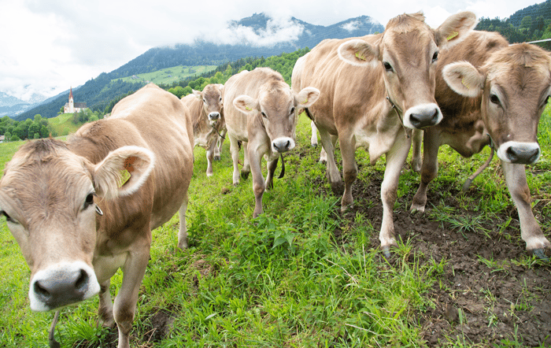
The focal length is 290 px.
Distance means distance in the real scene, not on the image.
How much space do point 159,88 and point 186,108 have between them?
0.59 m

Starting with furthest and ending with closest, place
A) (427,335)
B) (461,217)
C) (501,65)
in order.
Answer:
(461,217) > (501,65) > (427,335)

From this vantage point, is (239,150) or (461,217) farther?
(239,150)

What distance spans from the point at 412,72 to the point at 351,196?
1.97 metres

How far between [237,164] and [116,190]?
16.0 feet

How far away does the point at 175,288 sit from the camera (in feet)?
11.9

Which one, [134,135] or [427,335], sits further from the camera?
[134,135]

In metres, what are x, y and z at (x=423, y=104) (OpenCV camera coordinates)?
(1.33, -0.63, 2.63)

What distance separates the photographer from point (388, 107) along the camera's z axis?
11.0 feet

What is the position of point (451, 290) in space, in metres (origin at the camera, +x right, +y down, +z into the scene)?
(1.56, 1.04, 2.59)

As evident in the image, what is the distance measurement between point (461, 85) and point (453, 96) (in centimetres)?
40

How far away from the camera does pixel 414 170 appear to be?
4941 mm

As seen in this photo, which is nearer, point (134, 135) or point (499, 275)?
point (499, 275)

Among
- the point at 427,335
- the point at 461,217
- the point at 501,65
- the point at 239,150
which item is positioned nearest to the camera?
the point at 427,335

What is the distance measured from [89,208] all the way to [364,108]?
3.12 metres

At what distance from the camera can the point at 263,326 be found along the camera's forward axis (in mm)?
2727

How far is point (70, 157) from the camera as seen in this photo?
2.05 m

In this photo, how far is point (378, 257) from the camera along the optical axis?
317 cm

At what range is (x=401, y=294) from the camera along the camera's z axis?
258 cm

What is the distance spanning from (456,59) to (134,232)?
158 inches

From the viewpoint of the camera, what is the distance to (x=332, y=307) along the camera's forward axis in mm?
2658

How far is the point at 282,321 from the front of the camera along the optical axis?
268 cm

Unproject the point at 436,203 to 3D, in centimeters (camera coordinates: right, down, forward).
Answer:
(213, 39, 386)
